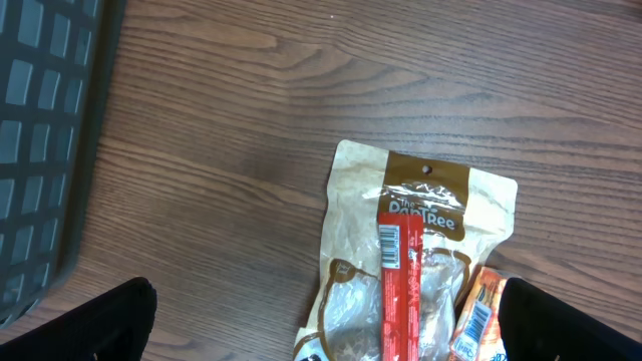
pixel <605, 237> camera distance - 0.27 m.
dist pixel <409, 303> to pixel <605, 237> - 0.18 m.
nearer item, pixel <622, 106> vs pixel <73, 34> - Pixel <73, 34>.
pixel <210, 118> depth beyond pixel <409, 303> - 0.04 m.
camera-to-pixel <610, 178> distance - 0.27 m.
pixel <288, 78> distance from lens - 0.28 m.
